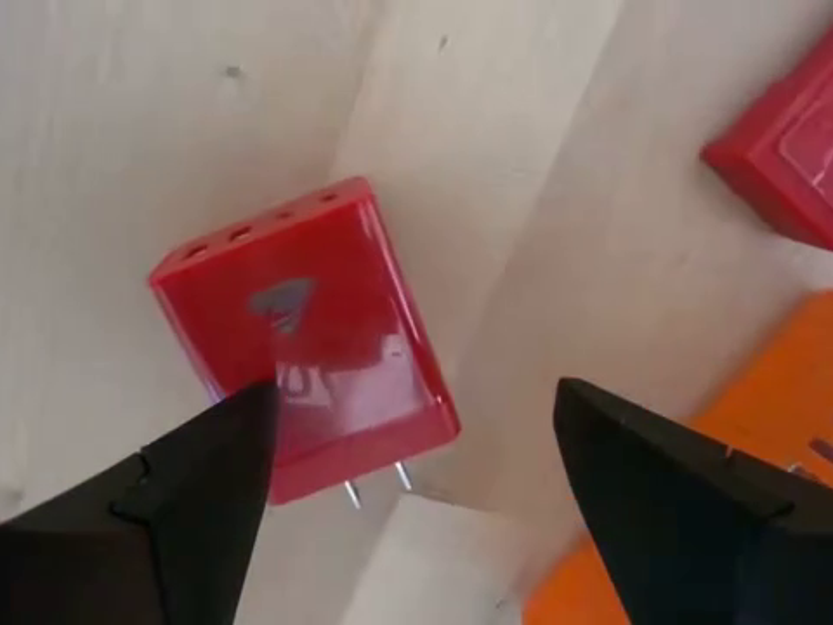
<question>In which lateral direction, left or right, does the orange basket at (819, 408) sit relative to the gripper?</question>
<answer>right</answer>
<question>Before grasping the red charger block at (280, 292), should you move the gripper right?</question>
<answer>no</answer>
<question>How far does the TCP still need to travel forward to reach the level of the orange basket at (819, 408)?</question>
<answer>20 millimeters</answer>
